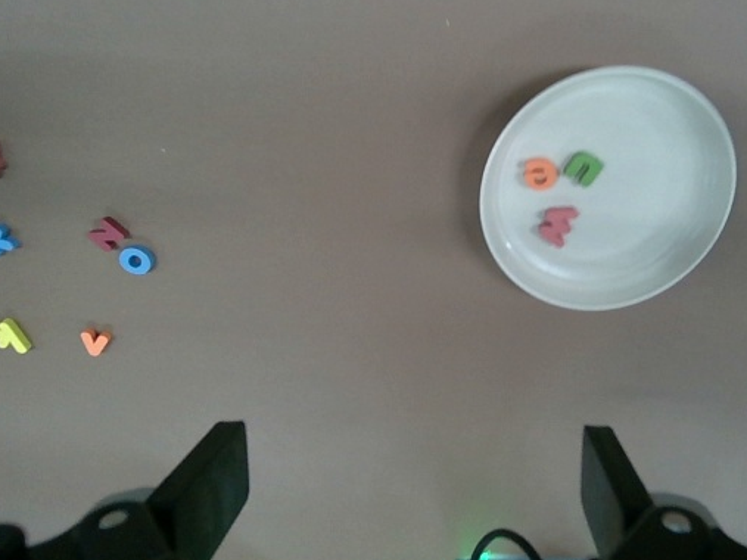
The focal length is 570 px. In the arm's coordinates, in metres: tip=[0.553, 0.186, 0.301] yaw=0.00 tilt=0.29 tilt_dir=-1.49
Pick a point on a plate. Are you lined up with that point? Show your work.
Plate: pixel (649, 190)
Where the gripper would land: (430, 153)
Offset right in the picture ≈ 0.174 m
Offset up in the picture ≈ -0.031 m
Picture right, in the arm's axes = (cos(yaw), sin(yaw)) = (cos(0.00), sin(0.00)) = (1.000, 0.000)
Picture up, in the arm's axes = (-sin(yaw), cos(yaw)) = (0.000, 1.000)
Move = offset right * picture right + offset up * picture up = 0.174 * (1.000, 0.000) + (-0.031) * (0.000, 1.000) = (0.174, -0.031) m
New position = tip + move = (0.553, 0.186) + (0.174, -0.031) = (0.727, 0.155) m
Length of the move = sqrt(0.174^2 + (-0.031)^2) = 0.177 m
Lined up (within 0.02 m)? 0.177 >= 0.02, so no
